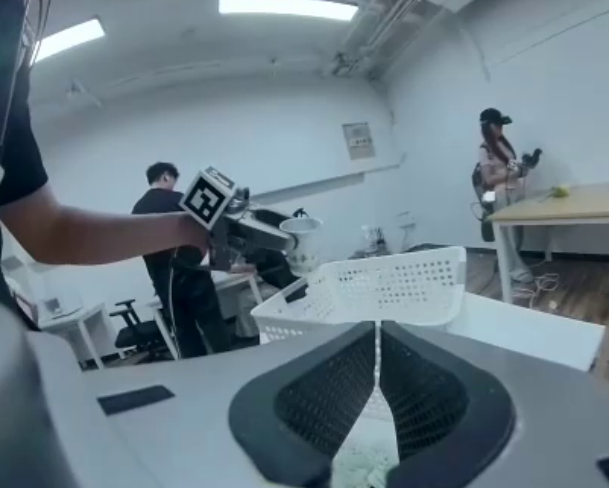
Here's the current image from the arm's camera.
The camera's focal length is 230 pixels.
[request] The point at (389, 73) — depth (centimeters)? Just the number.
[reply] 285
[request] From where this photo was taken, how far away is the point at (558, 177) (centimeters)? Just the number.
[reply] 119
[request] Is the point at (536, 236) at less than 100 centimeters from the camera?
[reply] No.
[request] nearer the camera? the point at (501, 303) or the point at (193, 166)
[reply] point at (501, 303)
